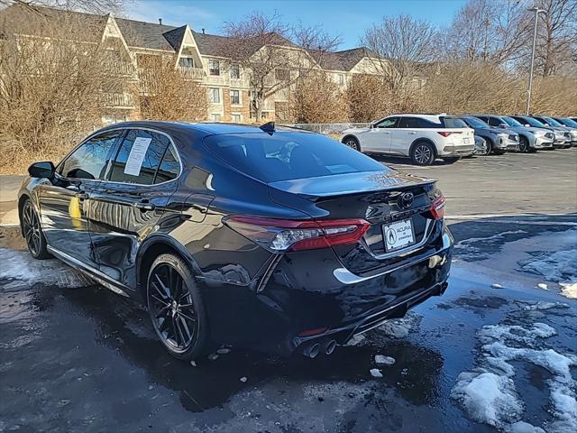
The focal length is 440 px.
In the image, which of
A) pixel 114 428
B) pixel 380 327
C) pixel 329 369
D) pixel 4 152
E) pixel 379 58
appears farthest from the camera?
pixel 379 58

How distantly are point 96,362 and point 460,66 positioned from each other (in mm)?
32271

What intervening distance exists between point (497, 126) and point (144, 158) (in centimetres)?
2090

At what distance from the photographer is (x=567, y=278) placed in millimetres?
4594

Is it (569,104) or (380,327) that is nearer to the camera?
(380,327)

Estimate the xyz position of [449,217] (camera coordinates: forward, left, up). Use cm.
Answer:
(730, -265, -2)

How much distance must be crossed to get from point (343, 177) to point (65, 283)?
3.06 m

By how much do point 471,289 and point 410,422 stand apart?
2.27 m

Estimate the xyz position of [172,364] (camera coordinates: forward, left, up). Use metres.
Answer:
(2.97, 0.78, -0.99)

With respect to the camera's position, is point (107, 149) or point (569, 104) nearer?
point (107, 149)

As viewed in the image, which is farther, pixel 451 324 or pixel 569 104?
pixel 569 104

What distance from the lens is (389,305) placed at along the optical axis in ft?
8.79

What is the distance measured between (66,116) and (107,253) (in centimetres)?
1262

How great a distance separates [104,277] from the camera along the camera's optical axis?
3.65m

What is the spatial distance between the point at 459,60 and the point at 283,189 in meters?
35.5

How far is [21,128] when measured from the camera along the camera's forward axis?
13.4 m

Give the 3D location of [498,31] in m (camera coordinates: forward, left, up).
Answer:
(44.34, -21.00, 18.57)

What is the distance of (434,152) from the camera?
1530 cm

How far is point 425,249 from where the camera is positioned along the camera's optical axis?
294 cm

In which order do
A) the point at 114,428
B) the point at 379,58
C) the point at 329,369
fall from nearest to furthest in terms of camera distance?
the point at 114,428 → the point at 329,369 → the point at 379,58

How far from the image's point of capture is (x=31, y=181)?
16.7ft

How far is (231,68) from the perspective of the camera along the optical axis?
4300cm

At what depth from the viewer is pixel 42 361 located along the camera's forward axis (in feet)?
9.91
